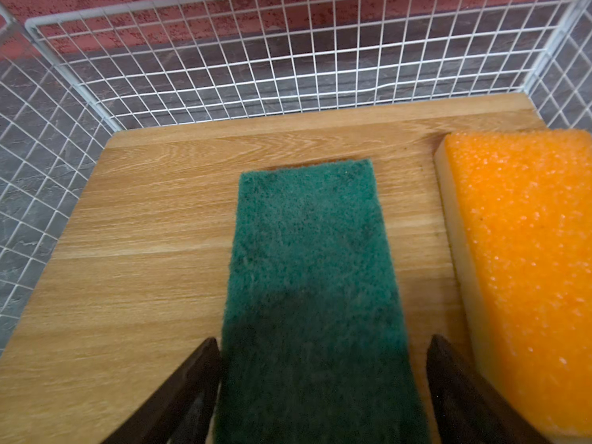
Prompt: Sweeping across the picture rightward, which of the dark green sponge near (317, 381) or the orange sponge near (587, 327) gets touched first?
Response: the dark green sponge

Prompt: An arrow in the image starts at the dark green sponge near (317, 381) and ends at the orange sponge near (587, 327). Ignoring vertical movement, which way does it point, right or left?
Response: right

